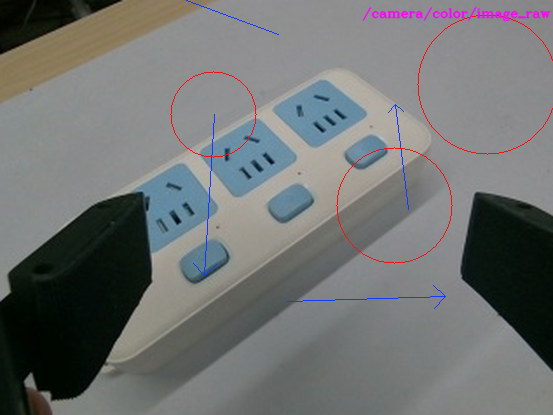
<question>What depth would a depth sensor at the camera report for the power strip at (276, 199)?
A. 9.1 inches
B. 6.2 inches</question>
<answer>B. 6.2 inches</answer>
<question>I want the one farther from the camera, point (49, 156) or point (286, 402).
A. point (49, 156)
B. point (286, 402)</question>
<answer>A. point (49, 156)</answer>
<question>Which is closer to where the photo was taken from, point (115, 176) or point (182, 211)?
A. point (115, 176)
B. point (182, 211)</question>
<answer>B. point (182, 211)</answer>
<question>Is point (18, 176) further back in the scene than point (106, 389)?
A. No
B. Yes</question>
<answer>B. Yes</answer>
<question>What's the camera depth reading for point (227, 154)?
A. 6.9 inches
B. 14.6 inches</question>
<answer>A. 6.9 inches</answer>
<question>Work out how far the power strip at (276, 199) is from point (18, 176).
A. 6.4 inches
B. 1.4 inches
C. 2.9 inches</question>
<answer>A. 6.4 inches</answer>
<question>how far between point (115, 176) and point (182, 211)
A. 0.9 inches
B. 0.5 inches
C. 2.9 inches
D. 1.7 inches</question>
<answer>C. 2.9 inches</answer>
